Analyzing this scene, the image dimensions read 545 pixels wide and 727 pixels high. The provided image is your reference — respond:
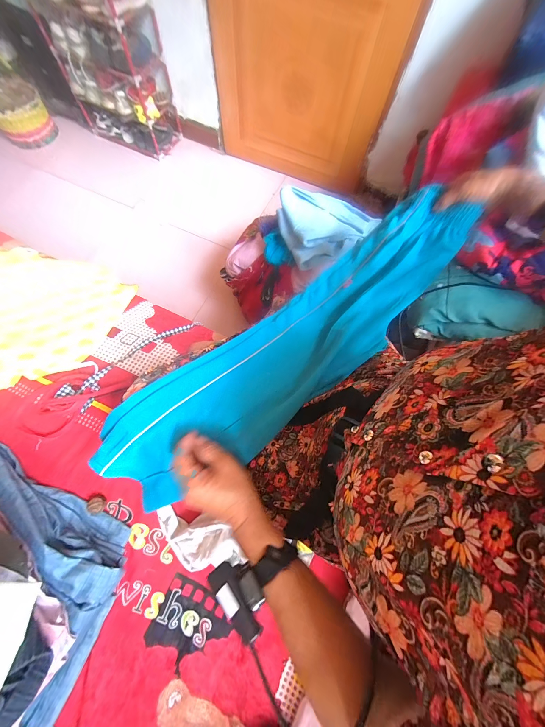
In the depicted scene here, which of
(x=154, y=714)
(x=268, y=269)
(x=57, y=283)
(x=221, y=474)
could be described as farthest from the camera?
(x=268, y=269)

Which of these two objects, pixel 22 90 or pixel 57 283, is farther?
pixel 22 90

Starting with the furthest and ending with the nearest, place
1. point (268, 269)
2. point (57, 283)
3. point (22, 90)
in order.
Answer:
point (22, 90) > point (268, 269) > point (57, 283)

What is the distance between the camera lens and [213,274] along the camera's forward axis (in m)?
1.26

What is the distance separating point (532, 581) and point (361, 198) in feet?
4.89

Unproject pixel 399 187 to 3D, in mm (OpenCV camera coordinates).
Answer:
(617, -856, 1263)

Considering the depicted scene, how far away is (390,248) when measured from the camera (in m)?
0.50

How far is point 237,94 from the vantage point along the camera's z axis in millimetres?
1332

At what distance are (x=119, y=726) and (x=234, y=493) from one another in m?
0.48

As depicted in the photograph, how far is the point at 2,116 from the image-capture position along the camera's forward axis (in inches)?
51.76

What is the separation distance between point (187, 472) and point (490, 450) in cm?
28.6

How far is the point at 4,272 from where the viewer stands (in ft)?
1.96

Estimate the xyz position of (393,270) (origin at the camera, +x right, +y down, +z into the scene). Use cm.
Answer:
(23.4, -18.0, 50.2)

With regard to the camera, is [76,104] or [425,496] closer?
[425,496]

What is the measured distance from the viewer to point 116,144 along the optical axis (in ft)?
4.79

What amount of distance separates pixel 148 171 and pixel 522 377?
189.2 cm

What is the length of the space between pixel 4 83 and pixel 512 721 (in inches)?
98.62

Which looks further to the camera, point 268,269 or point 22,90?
point 22,90

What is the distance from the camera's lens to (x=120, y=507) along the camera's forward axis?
47.9 centimetres

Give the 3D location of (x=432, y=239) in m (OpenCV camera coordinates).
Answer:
(0.292, -0.227, 0.473)

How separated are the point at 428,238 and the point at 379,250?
84mm

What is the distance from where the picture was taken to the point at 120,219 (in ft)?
4.44

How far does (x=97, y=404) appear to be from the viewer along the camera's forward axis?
52.6 cm
